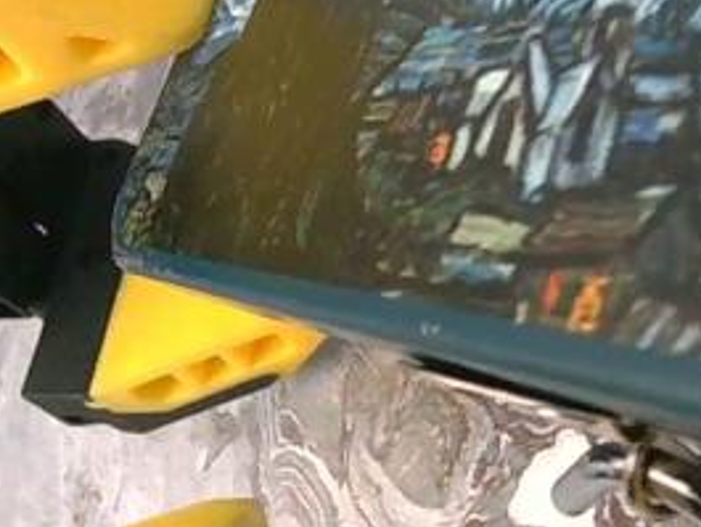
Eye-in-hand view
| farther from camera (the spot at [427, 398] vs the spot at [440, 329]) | the spot at [427, 398] |
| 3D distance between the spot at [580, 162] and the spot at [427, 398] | 14.5 cm |
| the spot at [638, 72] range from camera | 6.2 cm |
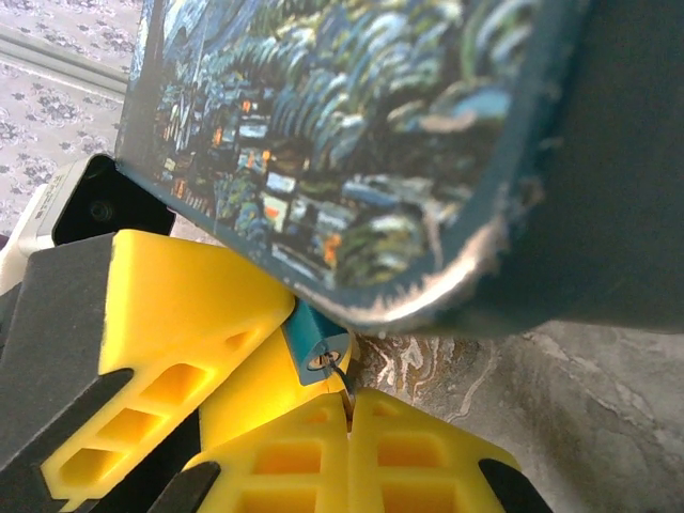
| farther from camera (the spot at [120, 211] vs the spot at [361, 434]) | the spot at [120, 211] |
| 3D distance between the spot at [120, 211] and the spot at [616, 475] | 17.5 cm |
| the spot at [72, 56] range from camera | 63.1 cm |
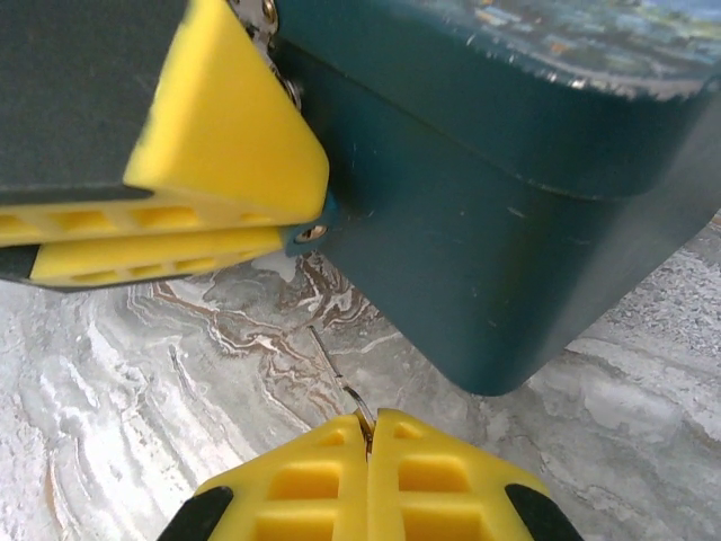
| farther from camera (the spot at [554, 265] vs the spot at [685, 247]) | the spot at [685, 247] |
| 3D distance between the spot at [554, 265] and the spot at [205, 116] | 6.0 cm |
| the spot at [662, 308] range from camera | 14.1 cm |
